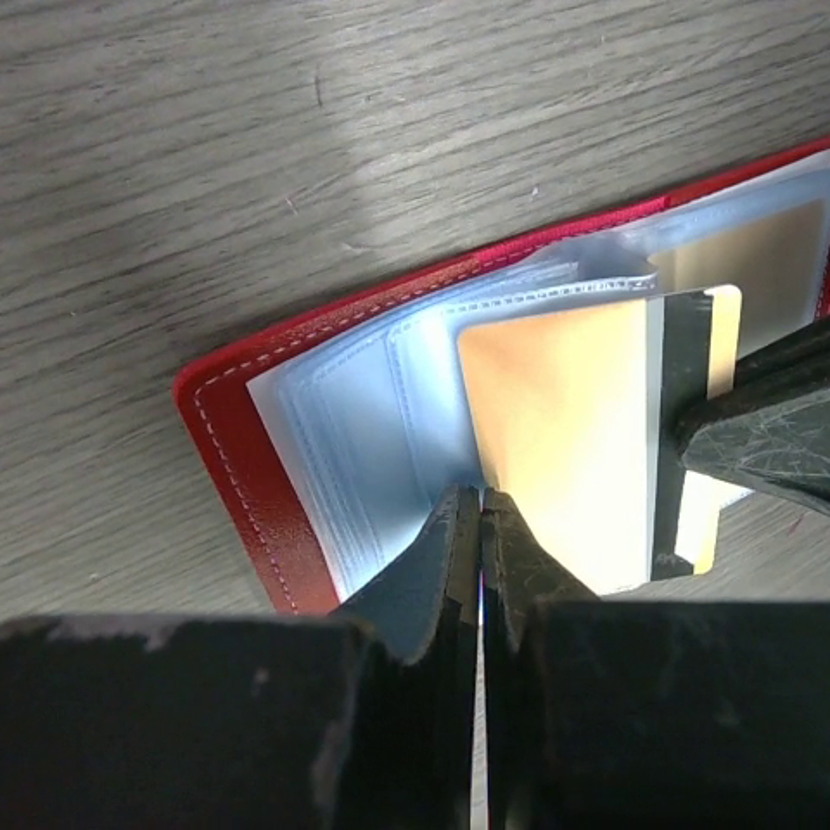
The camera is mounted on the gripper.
(1) lateral delta fingertips to the red cover at column 208, row 389
Use mm. Answer in a sentence.
Solution: Relative to the jaws, the side-to-side position of the red cover at column 208, row 389 is 45 millimetres left.
(2) How much distance separates the camera from the red cover at column 208, row 389 (mm)? Answer in a sentence.
Solution: The red cover at column 208, row 389 sits 115 millimetres from the camera.
